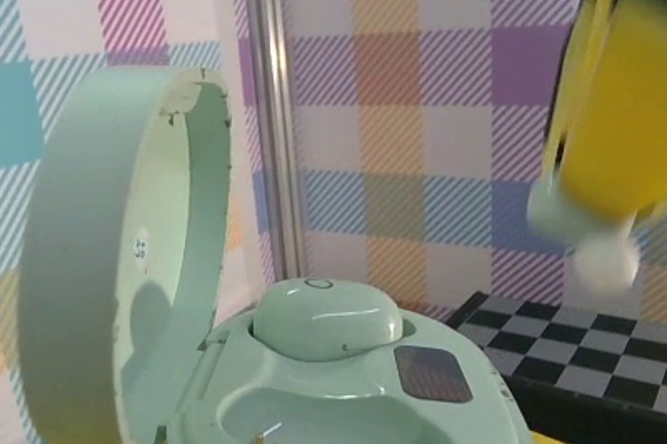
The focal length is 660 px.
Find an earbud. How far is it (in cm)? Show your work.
Pixel: (307, 319)
Endpoints: (254, 320), (401, 320)
Size in the image = 401 - 254 = 147 px
Real size ~ 2.0 cm
Depth = focal length * real size / size in the image = 660 * 2.0 / 147 = 9.0 cm
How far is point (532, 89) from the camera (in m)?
0.732
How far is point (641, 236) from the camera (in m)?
0.721
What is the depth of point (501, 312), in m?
0.711
